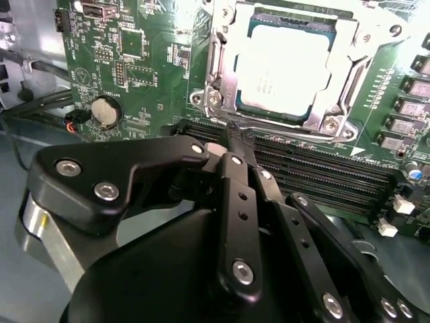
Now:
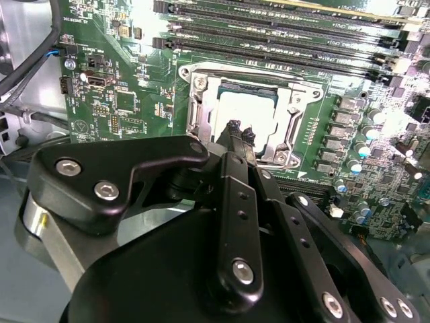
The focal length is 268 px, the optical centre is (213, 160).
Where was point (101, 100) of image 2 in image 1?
[104, 42]
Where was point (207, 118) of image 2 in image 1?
[233, 65]
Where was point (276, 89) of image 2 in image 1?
[334, 21]
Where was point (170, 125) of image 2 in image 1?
[186, 76]
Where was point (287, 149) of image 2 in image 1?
[341, 113]
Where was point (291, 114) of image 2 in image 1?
[353, 62]
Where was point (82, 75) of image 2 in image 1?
[76, 3]
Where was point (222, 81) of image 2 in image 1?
[256, 9]
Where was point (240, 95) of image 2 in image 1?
[280, 30]
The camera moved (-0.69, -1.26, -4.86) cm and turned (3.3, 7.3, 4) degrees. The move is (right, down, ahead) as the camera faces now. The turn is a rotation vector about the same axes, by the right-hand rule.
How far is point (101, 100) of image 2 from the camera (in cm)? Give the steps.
Match in image 1: (104, 42)
Lens distortion: small
Without the rotation = (104, 42) rotated by (-3.3, -7.3, -4) degrees = (57, 62)
Parallax in x = 57 - 101 = -44 px
Pixels from centre = 57 - 213 = -156 px
Depth = (focal length * move right - pixels from centre * move ahead) / parallax = (268 * (-0.69) - (-156) * (-4.86)) / (-44) = (-184.92 - 758.16) / (-44) = -943.08 / (-44) = 21.4 cm
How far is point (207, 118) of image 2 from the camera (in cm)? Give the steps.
Match in image 1: (233, 65)
Lens distortion: small
Without the rotation = (233, 65) rotated by (-3.3, -7.3, -4) degrees = (193, 82)
Parallax in y = 82 - 118 = -36 px
Pixels from centre = 82 - 160 = -78 px
Depth = (focal length * move down - pixels from centre * move ahead) / parallax = (268 * (-1.26) - (-78) * (-4.86)) / (-36) = (-337.68 - 379.08) / (-36) = -716.76 / (-36) = 19.9 cm
